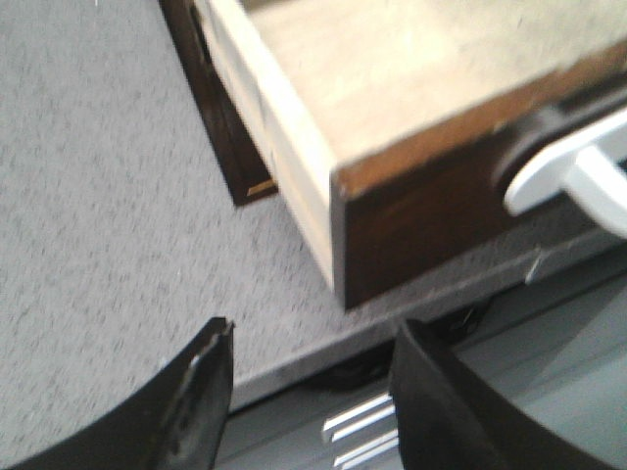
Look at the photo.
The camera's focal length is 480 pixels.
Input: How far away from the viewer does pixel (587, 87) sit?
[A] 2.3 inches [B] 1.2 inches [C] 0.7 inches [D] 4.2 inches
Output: [D] 4.2 inches
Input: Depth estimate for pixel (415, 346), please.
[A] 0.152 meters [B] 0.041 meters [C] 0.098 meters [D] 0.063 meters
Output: [C] 0.098 meters
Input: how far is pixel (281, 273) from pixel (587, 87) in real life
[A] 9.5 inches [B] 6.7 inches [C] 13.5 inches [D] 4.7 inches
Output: [A] 9.5 inches
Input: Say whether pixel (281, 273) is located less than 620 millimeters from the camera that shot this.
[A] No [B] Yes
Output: [B] Yes
